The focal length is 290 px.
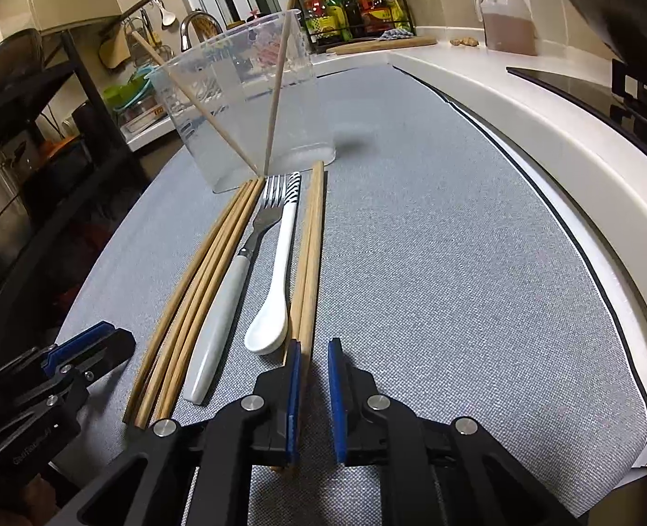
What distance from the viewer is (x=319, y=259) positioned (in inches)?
6.90

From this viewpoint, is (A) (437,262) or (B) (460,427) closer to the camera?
(B) (460,427)

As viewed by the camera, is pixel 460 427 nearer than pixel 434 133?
Yes

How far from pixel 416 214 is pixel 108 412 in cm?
24.7

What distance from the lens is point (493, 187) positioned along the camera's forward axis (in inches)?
7.17

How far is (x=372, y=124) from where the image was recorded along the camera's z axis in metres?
0.31

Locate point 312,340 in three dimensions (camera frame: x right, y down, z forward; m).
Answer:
(-0.005, 0.039, 0.138)

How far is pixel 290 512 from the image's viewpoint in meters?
0.08

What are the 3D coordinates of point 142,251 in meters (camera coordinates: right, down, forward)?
(-0.188, -0.015, 0.254)

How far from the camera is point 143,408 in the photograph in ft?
0.41

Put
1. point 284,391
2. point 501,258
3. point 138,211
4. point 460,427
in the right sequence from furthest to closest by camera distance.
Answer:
point 138,211, point 501,258, point 284,391, point 460,427

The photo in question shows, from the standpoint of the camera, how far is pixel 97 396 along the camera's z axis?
5.48 inches

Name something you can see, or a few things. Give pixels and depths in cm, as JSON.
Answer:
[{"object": "tabletop", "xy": [451, 230], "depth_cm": 16.5}, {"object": "utensils", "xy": [313, 252], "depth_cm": 17.7}]

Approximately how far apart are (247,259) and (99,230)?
2.591 feet

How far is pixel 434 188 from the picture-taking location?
0.20m

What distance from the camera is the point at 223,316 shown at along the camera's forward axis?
0.505 ft

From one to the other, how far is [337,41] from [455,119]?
35.20 inches

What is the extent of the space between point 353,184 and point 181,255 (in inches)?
6.20
